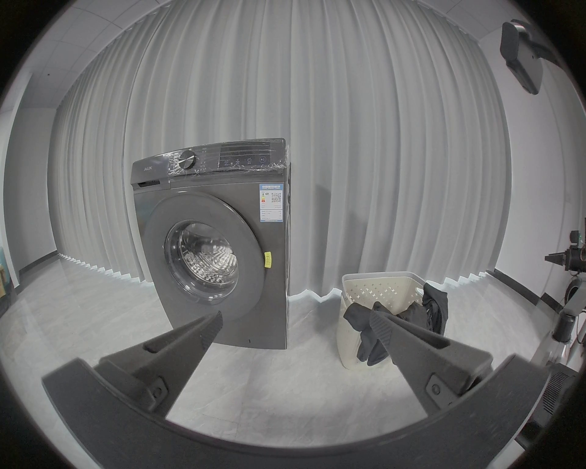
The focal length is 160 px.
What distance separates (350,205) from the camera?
902 mm

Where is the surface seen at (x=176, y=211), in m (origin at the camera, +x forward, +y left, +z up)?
(0.431, 0.364, 0.072)

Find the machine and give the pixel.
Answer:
(213,238)

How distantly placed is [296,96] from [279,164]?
1.986 feet

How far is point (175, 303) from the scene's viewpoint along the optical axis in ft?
1.837

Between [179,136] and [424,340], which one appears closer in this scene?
[424,340]

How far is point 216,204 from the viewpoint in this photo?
0.409 metres

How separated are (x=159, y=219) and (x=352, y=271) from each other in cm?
103.7

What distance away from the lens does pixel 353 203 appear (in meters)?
0.889

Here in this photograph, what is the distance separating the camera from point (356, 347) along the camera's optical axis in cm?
46.8

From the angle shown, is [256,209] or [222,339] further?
[222,339]

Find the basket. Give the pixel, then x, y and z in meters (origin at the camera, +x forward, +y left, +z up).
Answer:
(382,290), at (0.667, -0.423, -0.267)

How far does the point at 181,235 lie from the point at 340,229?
0.820 meters

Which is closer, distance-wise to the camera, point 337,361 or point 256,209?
point 256,209

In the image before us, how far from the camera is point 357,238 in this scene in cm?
91.3

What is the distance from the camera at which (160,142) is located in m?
0.722

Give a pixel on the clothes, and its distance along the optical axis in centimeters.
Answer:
[415,314], 39.4 centimeters

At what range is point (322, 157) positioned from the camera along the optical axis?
80.7cm

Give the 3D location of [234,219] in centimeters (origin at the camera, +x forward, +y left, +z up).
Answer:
(42.2, 16.0, 3.9)

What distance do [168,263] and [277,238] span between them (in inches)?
17.11
